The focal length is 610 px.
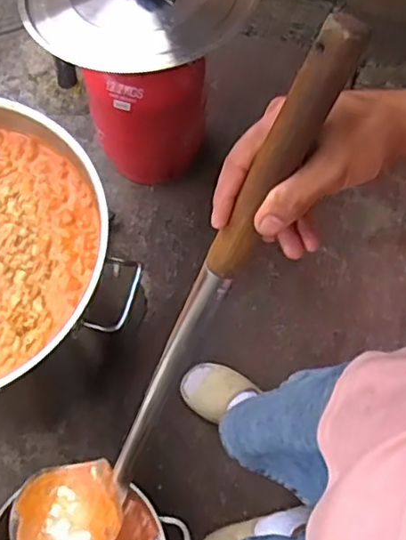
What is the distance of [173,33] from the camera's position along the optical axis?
1202 millimetres

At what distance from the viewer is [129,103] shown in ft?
4.315

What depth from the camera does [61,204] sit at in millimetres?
1007

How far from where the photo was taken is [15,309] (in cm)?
93.4

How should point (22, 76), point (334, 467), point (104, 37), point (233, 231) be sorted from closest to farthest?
1. point (233, 231)
2. point (334, 467)
3. point (104, 37)
4. point (22, 76)

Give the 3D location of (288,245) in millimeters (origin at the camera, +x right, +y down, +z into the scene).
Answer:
(62, -19, 452)

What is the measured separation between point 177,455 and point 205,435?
74 mm

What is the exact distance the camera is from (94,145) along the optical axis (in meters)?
1.682

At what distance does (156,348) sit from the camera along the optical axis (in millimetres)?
1493

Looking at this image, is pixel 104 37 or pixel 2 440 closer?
pixel 104 37

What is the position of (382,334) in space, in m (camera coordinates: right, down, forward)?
(0.426, 0.148, 1.502)

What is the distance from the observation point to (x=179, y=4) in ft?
3.873

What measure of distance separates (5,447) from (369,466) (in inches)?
41.01

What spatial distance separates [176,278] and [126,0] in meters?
0.672

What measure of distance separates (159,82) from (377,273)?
27.34 inches

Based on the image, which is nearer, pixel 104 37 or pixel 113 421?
pixel 104 37

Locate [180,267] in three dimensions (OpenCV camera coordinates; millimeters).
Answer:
(-58, -9, 1541)

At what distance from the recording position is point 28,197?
3.287 feet

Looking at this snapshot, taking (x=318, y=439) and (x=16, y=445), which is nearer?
(x=318, y=439)

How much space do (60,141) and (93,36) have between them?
0.294 metres

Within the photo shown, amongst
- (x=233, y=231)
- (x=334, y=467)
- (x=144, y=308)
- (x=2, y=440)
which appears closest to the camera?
(x=233, y=231)

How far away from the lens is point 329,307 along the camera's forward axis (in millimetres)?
1500

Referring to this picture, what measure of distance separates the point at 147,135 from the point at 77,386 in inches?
23.49
